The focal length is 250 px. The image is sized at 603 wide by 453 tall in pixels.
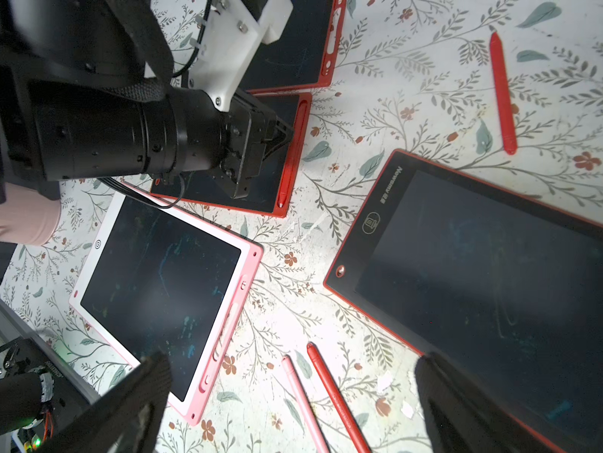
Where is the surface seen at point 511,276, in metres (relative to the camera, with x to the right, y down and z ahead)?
(0.159, 0.036, 0.196)

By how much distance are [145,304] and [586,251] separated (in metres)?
0.430

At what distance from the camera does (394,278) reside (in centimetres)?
22.5

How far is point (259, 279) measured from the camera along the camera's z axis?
276 millimetres

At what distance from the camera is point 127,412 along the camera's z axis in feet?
0.236

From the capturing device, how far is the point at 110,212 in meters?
0.384

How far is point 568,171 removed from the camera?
0.652 feet

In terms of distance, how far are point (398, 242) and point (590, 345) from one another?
0.134 meters

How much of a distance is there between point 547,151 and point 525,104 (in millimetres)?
44

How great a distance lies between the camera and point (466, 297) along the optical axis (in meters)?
0.204

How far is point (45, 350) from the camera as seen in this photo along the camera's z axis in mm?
382

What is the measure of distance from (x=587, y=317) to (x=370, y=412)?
16.7cm

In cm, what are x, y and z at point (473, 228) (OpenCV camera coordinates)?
(14.2, 0.1, 21.1)

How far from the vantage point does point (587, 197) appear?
0.629 ft

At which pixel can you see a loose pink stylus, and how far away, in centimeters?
[301, 392], 23.5 centimeters

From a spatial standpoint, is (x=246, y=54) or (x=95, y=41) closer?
(x=95, y=41)

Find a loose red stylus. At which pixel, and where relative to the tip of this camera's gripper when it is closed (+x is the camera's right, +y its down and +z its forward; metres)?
[332, 389], offset (0.028, 0.084, 0.130)

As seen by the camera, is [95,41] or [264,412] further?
[264,412]

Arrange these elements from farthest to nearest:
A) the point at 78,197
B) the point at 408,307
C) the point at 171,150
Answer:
the point at 78,197 → the point at 408,307 → the point at 171,150
